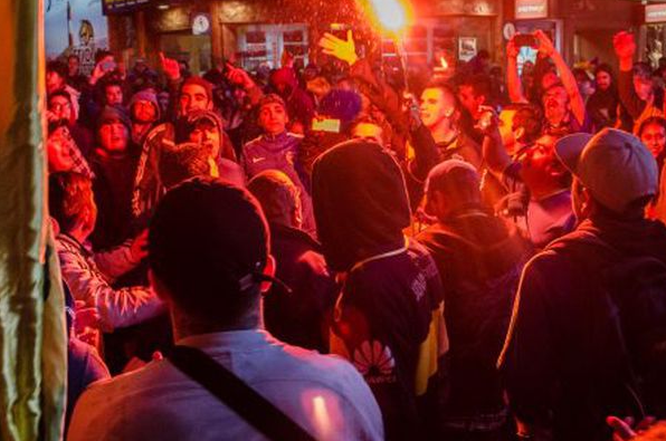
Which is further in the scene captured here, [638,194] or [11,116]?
[638,194]

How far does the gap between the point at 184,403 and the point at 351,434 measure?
43cm

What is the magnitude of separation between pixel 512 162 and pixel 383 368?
3863 millimetres

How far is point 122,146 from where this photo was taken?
7.21 metres

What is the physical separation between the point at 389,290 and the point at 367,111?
5199 mm

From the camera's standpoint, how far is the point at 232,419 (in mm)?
1946

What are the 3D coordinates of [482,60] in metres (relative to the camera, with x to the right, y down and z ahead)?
(3.04, -3.26, 17.38)

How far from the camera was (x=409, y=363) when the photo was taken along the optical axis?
11.4ft

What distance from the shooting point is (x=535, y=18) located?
27977mm

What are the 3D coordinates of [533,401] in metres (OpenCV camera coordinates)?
(0.77, 0.69, 3.27)

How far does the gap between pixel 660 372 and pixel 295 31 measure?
27663 mm

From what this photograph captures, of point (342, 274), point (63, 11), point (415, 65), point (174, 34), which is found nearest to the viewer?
point (342, 274)

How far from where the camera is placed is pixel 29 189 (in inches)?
70.8

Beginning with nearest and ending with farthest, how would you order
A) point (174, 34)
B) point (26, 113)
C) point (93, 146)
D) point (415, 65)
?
point (26, 113) → point (93, 146) → point (415, 65) → point (174, 34)

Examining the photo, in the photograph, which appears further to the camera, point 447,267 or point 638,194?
point 447,267

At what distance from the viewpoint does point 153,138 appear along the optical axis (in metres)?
6.68

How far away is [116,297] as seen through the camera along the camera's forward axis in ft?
13.4

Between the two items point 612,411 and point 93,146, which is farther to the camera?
point 93,146

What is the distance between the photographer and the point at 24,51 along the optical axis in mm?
1777

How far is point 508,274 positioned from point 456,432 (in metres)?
0.80

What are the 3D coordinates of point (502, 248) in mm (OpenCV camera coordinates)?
(824, 136, 4154)

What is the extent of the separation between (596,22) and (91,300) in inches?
1171

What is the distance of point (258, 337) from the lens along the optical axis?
6.90 feet
